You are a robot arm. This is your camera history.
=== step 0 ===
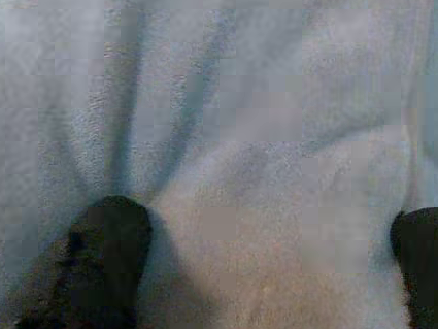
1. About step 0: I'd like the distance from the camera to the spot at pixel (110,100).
98 millimetres.
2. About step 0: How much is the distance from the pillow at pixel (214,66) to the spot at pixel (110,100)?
26 millimetres.
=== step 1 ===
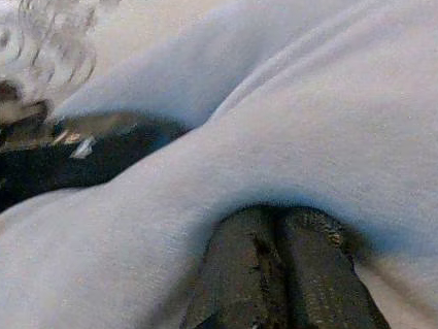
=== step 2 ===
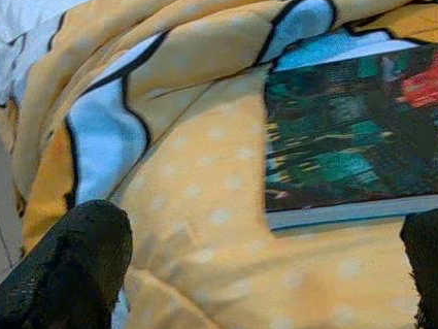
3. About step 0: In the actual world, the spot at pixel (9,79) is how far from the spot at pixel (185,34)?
40 millimetres.
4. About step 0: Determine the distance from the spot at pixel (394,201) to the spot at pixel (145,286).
62 millimetres.
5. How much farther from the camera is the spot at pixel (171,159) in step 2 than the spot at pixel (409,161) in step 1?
217 millimetres.
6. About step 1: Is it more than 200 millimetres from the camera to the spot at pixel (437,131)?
No.
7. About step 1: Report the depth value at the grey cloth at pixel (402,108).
80 millimetres.
